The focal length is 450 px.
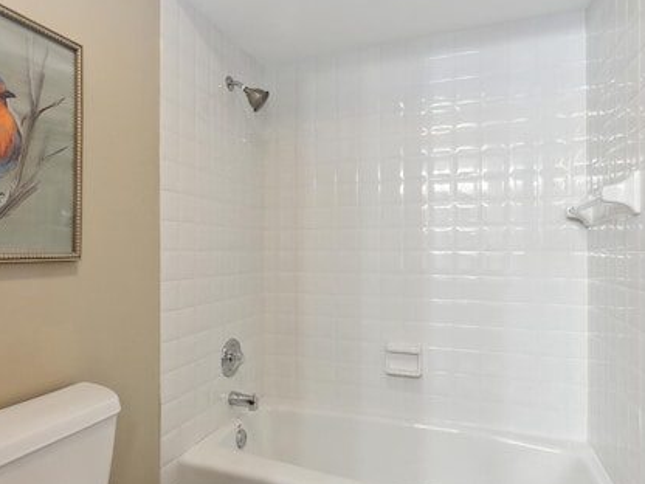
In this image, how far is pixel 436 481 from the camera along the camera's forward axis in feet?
6.27

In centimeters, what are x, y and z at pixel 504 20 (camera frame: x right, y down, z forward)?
(74, -90, 193)

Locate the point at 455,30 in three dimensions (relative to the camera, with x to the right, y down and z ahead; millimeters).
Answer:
(562, -905, 2009)

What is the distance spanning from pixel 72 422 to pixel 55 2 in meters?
1.06

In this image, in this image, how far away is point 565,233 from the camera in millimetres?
1855

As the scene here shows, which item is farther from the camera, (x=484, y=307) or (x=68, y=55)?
(x=484, y=307)

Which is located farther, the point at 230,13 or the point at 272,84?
the point at 272,84

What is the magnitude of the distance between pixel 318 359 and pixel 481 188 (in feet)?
3.54

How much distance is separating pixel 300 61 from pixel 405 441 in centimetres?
186

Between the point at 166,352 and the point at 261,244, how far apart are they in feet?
2.77

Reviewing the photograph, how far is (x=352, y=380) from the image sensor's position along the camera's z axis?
6.92 ft

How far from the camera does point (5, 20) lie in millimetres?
1008

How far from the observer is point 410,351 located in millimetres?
2010

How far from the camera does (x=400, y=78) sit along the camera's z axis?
2088 mm

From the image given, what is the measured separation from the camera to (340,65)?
2.18 m

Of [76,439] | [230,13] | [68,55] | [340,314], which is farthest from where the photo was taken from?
[340,314]

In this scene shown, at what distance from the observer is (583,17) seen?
186 cm

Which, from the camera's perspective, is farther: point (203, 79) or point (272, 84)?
point (272, 84)

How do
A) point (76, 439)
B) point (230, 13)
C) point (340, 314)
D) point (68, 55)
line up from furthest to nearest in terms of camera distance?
point (340, 314)
point (230, 13)
point (68, 55)
point (76, 439)

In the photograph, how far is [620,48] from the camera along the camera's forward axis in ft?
4.74

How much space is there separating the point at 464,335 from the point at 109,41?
1.73 meters

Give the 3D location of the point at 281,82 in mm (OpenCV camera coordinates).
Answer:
(-214, -794, 2276)

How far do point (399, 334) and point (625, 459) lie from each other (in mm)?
910
